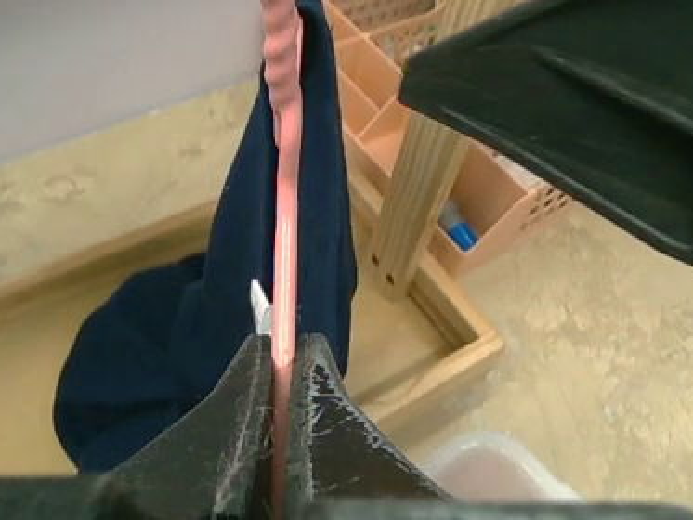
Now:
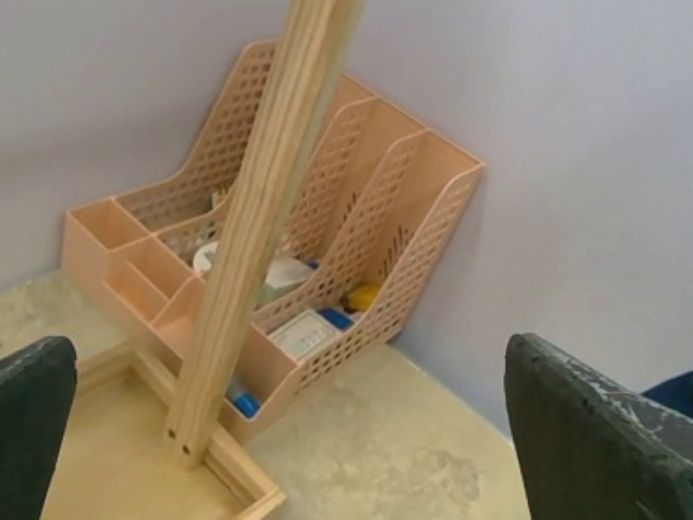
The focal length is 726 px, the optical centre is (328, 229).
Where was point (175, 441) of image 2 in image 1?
[379, 268]
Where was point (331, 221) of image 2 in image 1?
hidden
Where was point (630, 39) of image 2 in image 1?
out of view
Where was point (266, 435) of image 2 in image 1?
[483, 272]
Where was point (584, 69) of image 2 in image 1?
out of view
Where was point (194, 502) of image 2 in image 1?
[396, 337]
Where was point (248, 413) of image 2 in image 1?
[463, 245]
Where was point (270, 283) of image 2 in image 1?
hidden
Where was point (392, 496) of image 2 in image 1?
[632, 358]
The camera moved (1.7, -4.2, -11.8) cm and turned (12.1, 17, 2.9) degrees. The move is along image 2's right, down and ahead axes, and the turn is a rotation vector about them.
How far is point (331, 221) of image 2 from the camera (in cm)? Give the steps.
Same point in image 1: hidden, so can't triangulate
Depth by eye ≈ 99.9 cm
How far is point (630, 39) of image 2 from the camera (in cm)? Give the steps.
Same point in image 1: out of view, so can't triangulate
Depth by eye ≈ 71.4 cm
